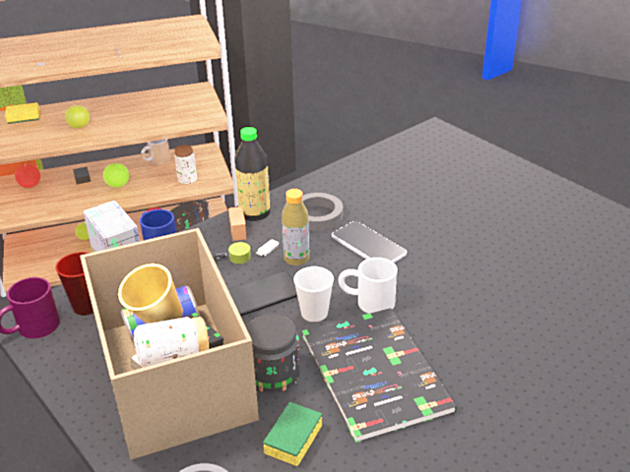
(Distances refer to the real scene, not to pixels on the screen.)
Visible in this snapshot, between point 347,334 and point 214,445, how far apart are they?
0.306 meters

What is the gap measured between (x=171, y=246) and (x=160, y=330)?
0.819 ft

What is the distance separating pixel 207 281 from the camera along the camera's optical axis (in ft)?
4.459

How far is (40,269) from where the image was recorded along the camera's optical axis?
2.565 m

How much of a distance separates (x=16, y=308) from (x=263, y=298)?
1.405 feet

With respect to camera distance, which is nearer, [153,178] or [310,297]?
[310,297]

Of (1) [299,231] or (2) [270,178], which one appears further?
(2) [270,178]

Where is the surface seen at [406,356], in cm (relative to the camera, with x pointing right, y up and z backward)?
(15.2, -20.1, -130.7)

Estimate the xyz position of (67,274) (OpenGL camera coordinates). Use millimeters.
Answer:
(-448, -70, -1418)

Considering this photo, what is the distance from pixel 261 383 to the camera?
1249mm

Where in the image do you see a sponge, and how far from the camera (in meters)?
[292,434], 1.163 meters

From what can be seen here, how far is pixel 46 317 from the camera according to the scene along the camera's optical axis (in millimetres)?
1367

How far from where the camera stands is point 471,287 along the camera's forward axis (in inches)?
57.88

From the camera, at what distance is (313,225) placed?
5.316 feet

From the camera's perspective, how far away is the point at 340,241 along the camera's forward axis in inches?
62.50

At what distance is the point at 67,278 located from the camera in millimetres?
1363

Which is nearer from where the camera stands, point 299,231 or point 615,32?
point 299,231

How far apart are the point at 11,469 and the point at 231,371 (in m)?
1.094

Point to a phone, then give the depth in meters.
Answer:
(263, 293), 1.454 meters
